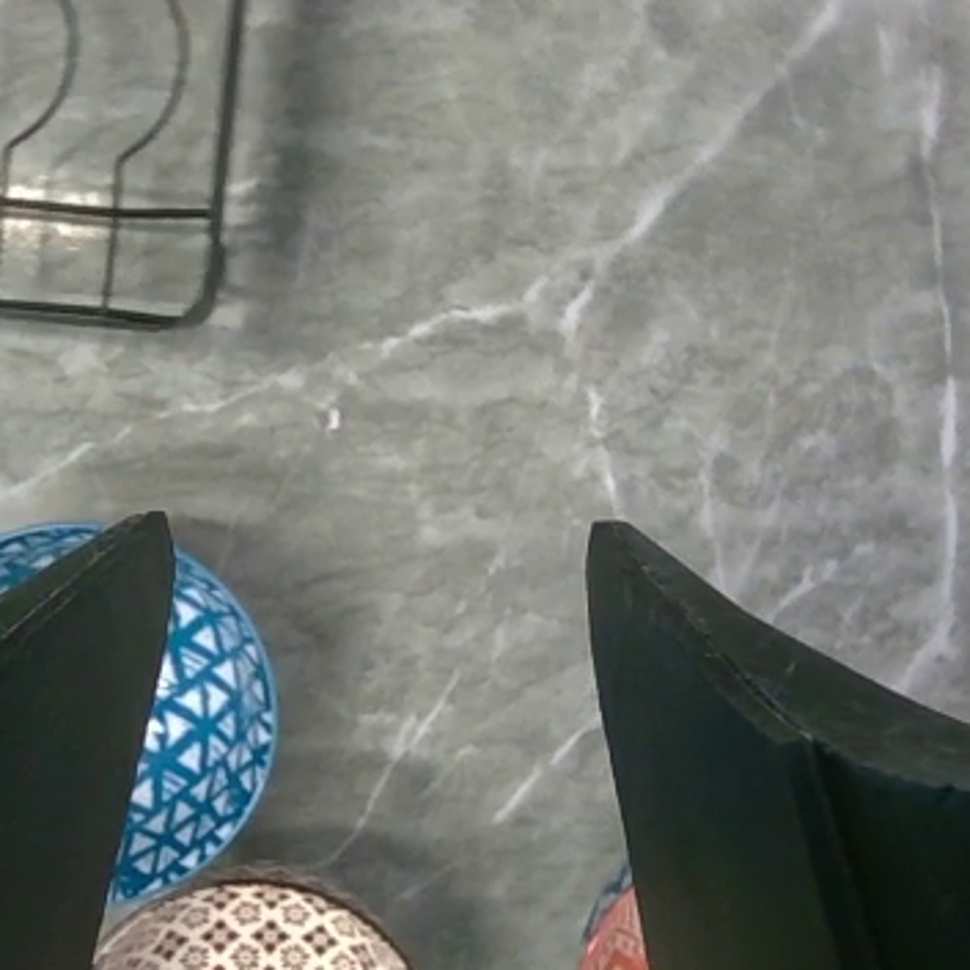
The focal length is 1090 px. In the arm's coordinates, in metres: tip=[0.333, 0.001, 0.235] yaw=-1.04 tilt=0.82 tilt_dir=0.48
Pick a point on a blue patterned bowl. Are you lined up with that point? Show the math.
Blue patterned bowl: at (215, 715)
Going straight down, the gripper lands at: (369, 424)
Offset right in the picture ≈ -0.051 m
Offset up in the picture ≈ -0.095 m
Picture right, in the arm's axes = (cos(yaw), sin(yaw)) = (cos(-1.04), sin(-1.04)) = (0.506, -0.862)
Picture up, in the arm's axes = (-sin(yaw), cos(yaw)) = (0.862, 0.506)
Move = offset right × picture right + offset up × picture up = -0.051 × (0.506, -0.862) + (-0.095) × (0.862, 0.506) = (-0.108, -0.004) m
Goal = tip + move = (0.333, 0.001) + (-0.108, -0.004) = (0.225, -0.003) m
Length of the move = √((-0.108)² + (-0.004)²) = 0.108 m
Lined up (within 0.02 m)? 0.108 ≥ 0.02, so no
